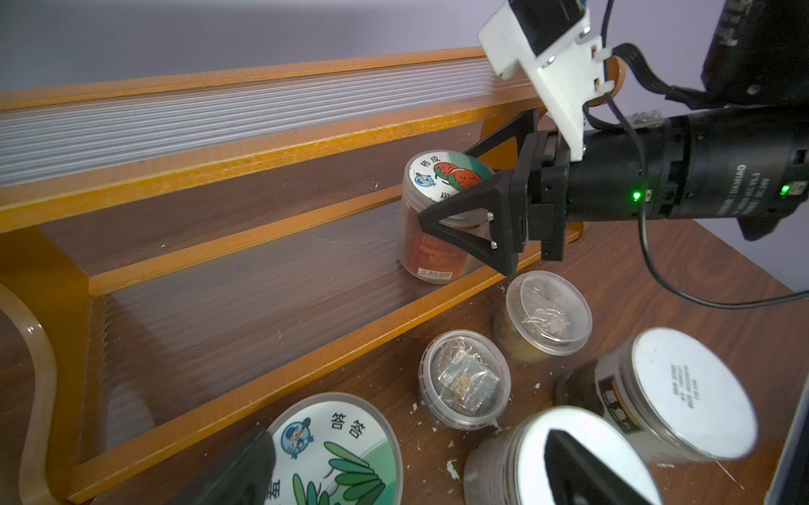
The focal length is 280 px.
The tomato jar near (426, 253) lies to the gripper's right.
